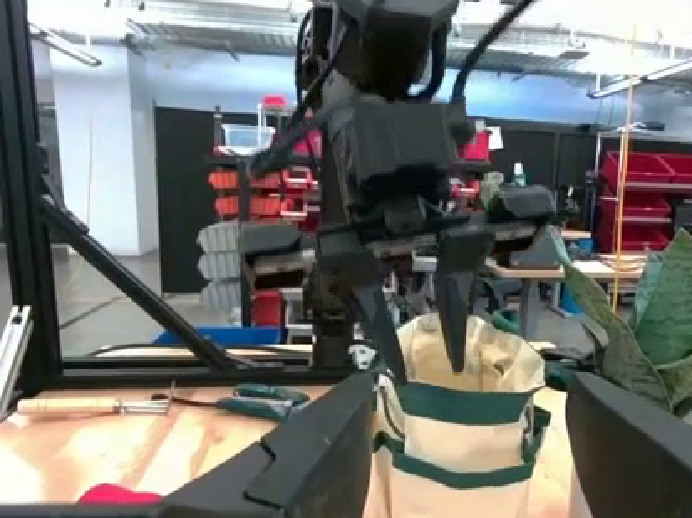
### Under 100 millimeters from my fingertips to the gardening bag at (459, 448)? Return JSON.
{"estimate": false}

